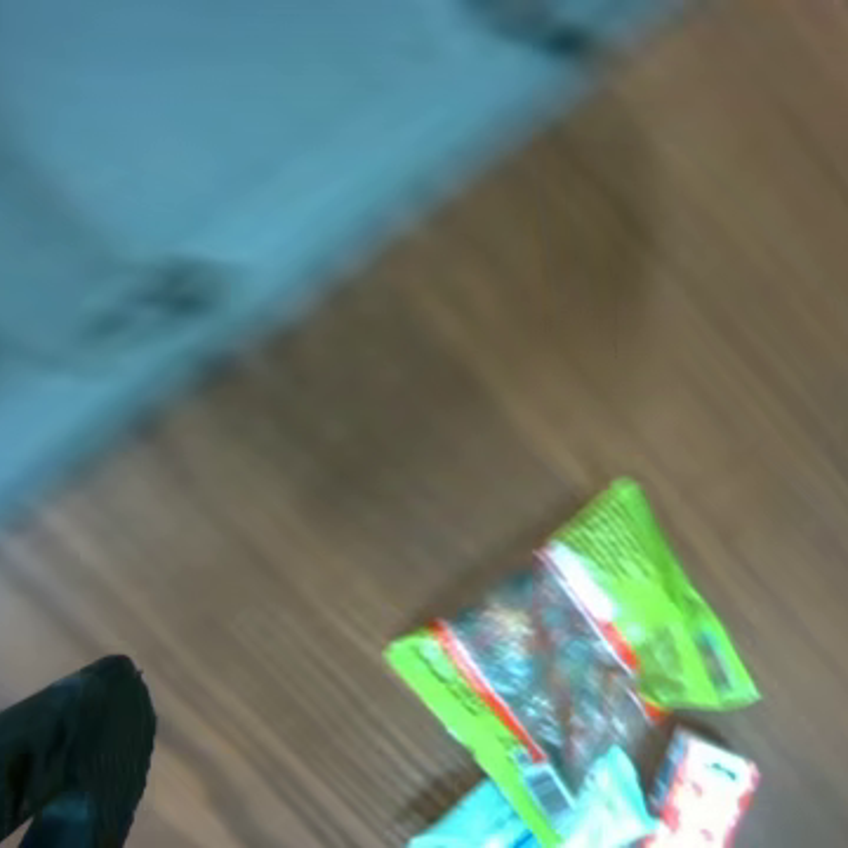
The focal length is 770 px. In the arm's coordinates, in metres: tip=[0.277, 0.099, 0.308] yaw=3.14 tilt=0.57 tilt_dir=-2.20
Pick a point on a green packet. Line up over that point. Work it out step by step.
Green packet: at (592, 648)
Going straight down, the gripper lands at: (310, 487)
Gap right in the picture ≈ 0.147 m
Gap up in the picture ≈ -0.090 m
Picture right, in the arm's axes = (cos(yaw), sin(yaw)) = (cos(3.14), sin(3.14)) = (-1.000, 0.002)
Picture up, in the arm's axes = (-sin(yaw), cos(yaw)) = (-0.002, -1.000)
Move = gap right × picture right + gap up × picture up = 0.147 × (-1.000, 0.002) + (-0.090) × (-0.002, -1.000) = (-0.147, 0.090) m
Goal = tip + move = (0.277, 0.099) + (-0.147, 0.090) = (0.130, 0.189) m
Distance to move = √((-0.147)² + 0.090²) = 0.172 m
Already lined up (within 0.02 m)? 0.172 ≥ 0.02, so no
